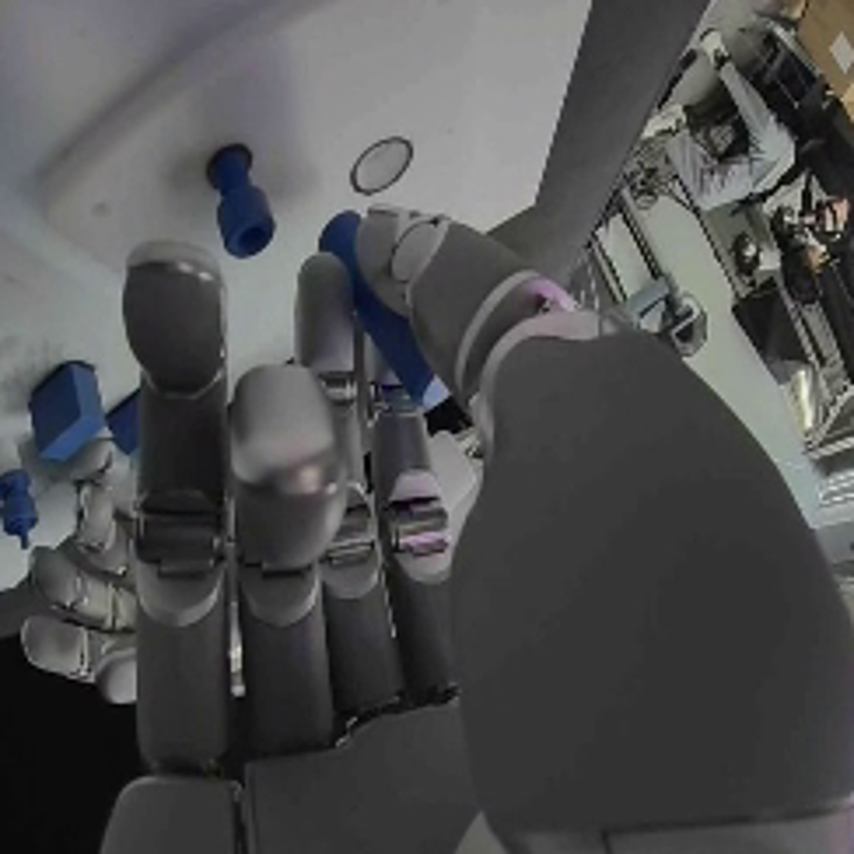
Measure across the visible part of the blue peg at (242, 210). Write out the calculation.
Real size ≈ 2.2 cm
Edges: (227, 149), (253, 254)
Size in the image = √((253 − 227)² + (254 − 149)²) = 108 px
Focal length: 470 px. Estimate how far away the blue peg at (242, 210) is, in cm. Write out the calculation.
Distance from the camera = focal length × real size ÷ size in the image = 470 × 2.2 ÷ 108 = 9.6 cm
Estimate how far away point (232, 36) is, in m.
0.076
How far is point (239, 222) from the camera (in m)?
0.094
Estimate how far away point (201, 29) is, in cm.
7.3
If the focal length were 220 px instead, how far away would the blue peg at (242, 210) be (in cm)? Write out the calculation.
Distance from the camera = focal length × real size ÷ size in the image = 220 × 2.2 ÷ 108 = 4.5 cm
